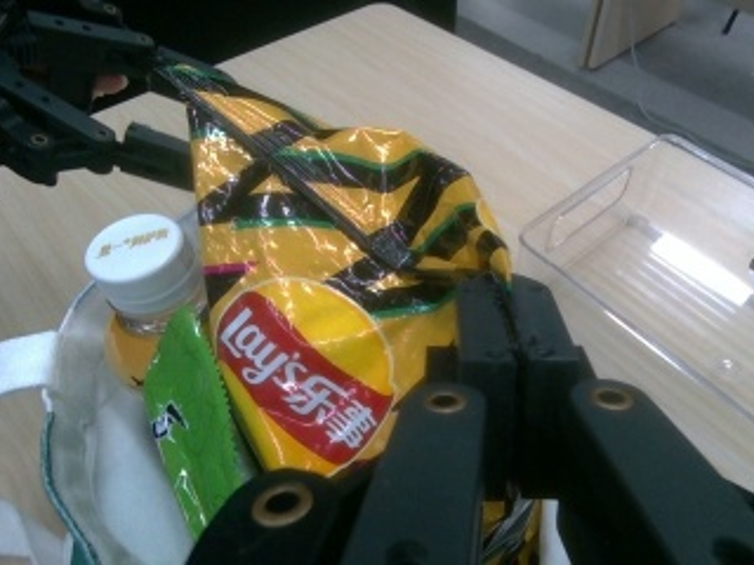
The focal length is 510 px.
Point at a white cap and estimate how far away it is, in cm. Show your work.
Location: (135, 267)
Opposite edges: (113, 222), (176, 306)
Apparent size = √((176 − 113)² + (306 − 222)²) = 105 px
Actual size ≈ 3.4 cm
Depth = focal length × actual size ÷ apparent size = 510 × 3.4 ÷ 105 = 16.5 cm
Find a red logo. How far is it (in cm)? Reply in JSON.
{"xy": [300, 380], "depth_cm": 13.4}
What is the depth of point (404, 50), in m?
0.560
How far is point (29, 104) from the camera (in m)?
0.198
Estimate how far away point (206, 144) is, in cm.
18.0
